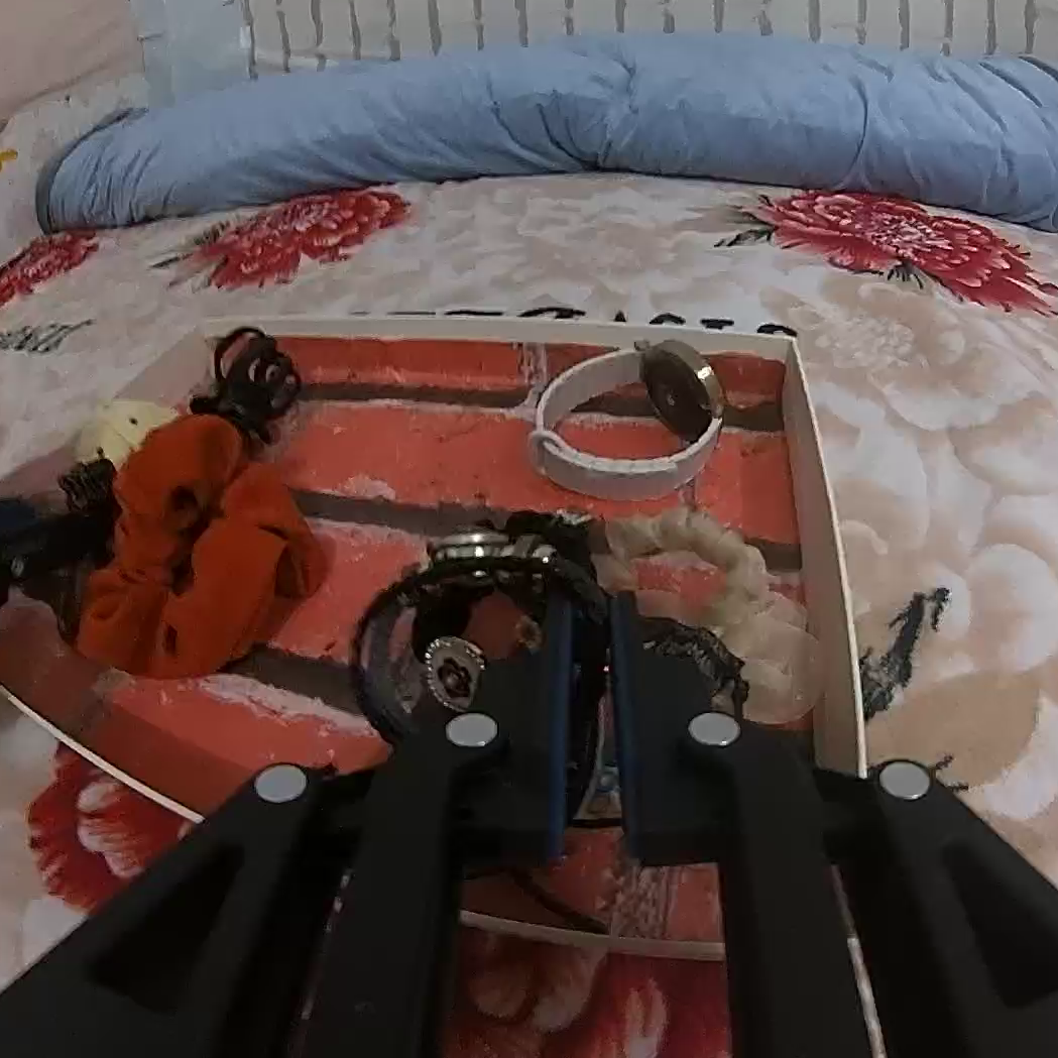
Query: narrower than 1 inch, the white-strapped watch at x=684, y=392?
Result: No.
